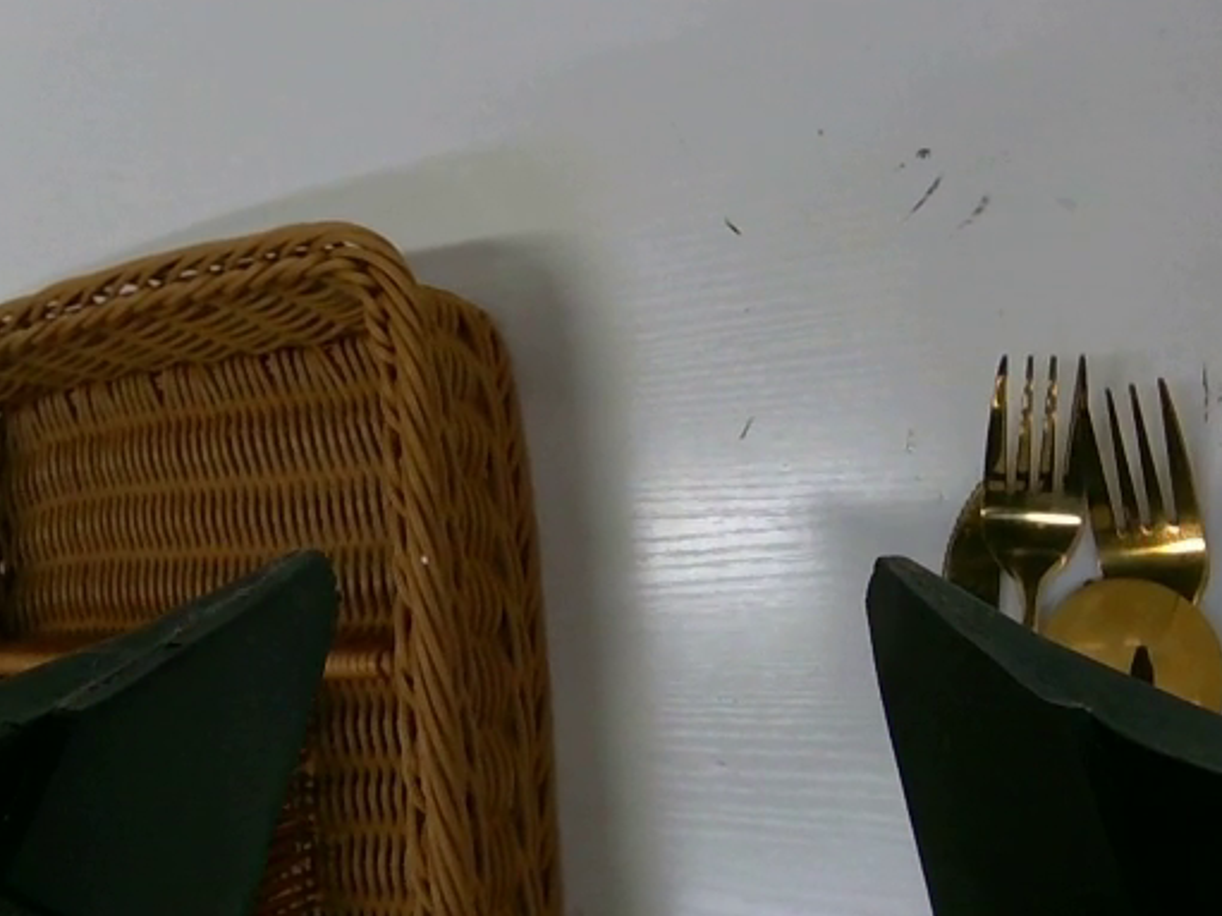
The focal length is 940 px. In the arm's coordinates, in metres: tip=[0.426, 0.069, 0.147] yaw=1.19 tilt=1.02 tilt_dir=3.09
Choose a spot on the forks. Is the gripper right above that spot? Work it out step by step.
Forks: pixel (1031, 515)
Spot straight below the gripper: (826, 553)
Gap right in the image ~ 0.054 m
Gap up in the image ~ 0.011 m
Image right, in the arm's axes = (cos(yaw), sin(yaw)) = (cos(1.19), sin(1.19)) = (0.372, 0.928)
Image up, in the arm's axes = (-sin(yaw), cos(yaw)) = (-0.928, 0.372)
Move = gap right * image right + gap up * image up = 0.054 * (0.372, 0.928) + 0.011 * (-0.928, 0.372) = (0.010, 0.054) m
Target = tip + move = (0.426, 0.069) + (0.010, 0.054) = (0.436, 0.123) m
Length of the move = sqrt(0.010**2 + 0.054**2) = 0.055 m
Lined up (within 0.02 m)? 0.055 >= 0.02, so no
